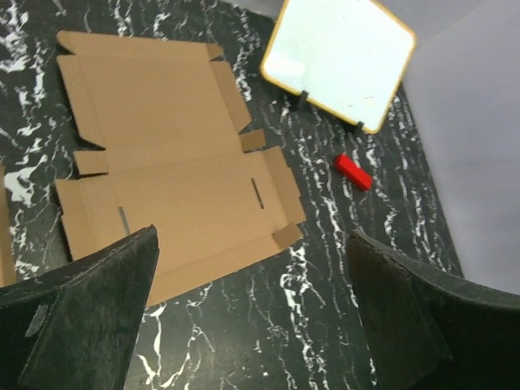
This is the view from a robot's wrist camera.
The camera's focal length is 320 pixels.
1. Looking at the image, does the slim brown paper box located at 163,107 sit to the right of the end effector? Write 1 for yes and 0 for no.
0
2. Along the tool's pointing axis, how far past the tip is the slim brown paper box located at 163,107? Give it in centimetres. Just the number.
29.2
